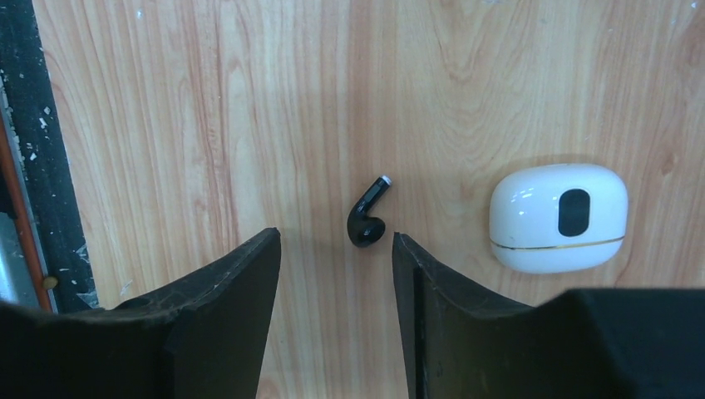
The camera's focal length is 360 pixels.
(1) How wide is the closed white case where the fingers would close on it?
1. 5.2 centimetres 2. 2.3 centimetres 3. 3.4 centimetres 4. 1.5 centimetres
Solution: 1
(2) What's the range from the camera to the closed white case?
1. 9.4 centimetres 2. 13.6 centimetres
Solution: 2
